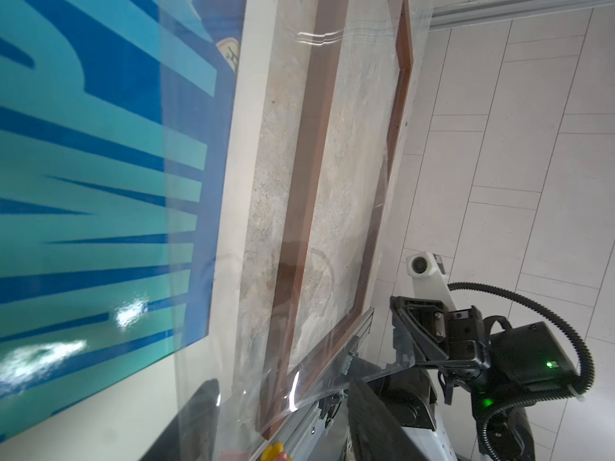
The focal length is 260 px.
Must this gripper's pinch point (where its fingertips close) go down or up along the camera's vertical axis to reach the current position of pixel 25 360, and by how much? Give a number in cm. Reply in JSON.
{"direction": "up", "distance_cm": 2.1}

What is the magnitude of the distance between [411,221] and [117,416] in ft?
2.408

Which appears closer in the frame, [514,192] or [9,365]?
[9,365]

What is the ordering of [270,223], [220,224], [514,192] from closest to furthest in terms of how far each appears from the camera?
[220,224] → [270,223] → [514,192]

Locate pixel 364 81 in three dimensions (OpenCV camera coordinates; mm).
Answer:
(60, -148, 290)

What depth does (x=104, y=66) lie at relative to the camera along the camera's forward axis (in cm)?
7.2

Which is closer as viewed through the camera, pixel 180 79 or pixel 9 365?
pixel 9 365

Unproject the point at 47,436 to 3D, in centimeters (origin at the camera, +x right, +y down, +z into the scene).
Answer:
(-8.2, 6.1, 7.1)

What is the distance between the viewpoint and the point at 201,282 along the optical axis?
12.0 centimetres

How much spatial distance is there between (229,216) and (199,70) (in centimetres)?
6.0

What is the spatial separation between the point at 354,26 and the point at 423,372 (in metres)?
0.431

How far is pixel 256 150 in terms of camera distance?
0.469ft

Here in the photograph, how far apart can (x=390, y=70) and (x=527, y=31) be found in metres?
0.527

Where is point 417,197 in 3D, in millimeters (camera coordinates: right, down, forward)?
(290, -79, 727)

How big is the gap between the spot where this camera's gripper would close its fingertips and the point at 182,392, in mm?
65

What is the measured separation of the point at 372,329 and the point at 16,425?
2.555 feet

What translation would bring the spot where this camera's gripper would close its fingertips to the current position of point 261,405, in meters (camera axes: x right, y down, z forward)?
(-0.029, 0.078, 0.111)

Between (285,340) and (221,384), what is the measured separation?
75 millimetres

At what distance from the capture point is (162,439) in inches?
4.50

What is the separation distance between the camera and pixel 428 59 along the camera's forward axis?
0.730m

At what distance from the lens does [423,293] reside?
1.173 feet

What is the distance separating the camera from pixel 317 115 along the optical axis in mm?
200

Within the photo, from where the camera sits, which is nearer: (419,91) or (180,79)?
(180,79)

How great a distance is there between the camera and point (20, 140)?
2.28 inches

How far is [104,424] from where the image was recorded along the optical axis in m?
0.087

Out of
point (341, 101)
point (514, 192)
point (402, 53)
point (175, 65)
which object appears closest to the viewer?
point (175, 65)

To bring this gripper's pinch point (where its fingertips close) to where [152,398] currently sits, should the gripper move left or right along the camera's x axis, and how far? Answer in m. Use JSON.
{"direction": "left", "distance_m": 0.060}
